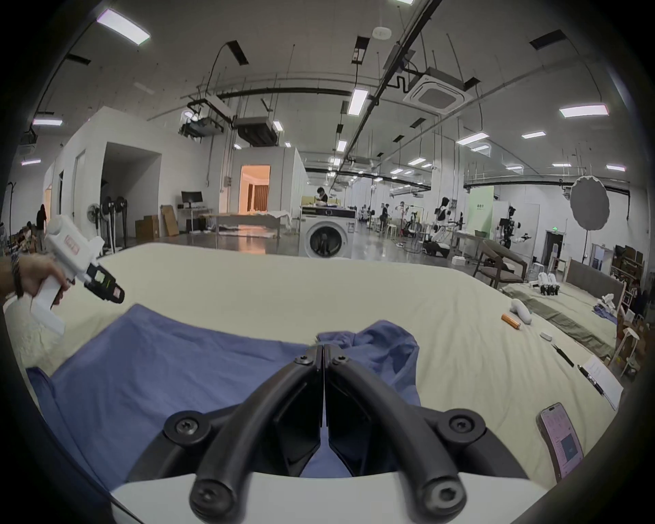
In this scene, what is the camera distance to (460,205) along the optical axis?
6.087 m

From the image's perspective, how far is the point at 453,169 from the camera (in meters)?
5.765

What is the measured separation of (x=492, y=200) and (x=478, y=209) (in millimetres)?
605

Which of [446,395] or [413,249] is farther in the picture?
[413,249]

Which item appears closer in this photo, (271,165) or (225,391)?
(225,391)

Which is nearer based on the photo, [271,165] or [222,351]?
[222,351]

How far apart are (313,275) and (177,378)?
1.839ft

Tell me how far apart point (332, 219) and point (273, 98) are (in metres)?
7.173

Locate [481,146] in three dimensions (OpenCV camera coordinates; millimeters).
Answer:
(7174, -5432, 6056)

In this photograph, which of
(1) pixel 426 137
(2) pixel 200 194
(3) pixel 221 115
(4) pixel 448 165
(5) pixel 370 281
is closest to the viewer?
(5) pixel 370 281

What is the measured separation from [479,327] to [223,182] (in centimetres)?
739.5

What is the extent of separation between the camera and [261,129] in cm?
479.5

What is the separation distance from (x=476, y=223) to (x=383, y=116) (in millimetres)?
5744

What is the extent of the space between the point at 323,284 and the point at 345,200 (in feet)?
25.251

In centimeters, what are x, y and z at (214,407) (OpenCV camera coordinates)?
(-14.6, 18.6, 17.4)

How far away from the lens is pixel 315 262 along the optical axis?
0.896 meters

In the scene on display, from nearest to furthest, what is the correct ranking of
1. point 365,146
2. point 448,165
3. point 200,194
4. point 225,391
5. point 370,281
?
point 225,391, point 370,281, point 200,194, point 448,165, point 365,146

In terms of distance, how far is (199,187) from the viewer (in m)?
5.493

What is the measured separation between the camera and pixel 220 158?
17.681 ft

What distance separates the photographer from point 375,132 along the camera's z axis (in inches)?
304.87

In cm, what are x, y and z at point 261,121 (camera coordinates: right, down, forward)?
(-196.3, -418.0, 453.6)

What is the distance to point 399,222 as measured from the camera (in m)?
7.609

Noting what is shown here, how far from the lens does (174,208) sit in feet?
14.713
